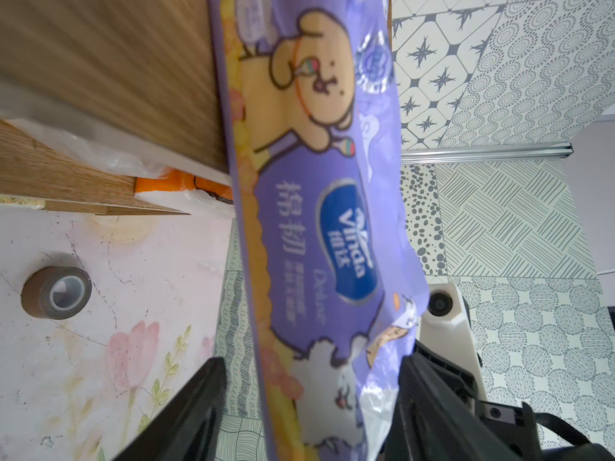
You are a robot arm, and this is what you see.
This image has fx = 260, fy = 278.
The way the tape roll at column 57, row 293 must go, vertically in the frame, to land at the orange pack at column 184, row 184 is up.
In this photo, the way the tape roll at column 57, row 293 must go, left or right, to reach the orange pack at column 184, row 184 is right.
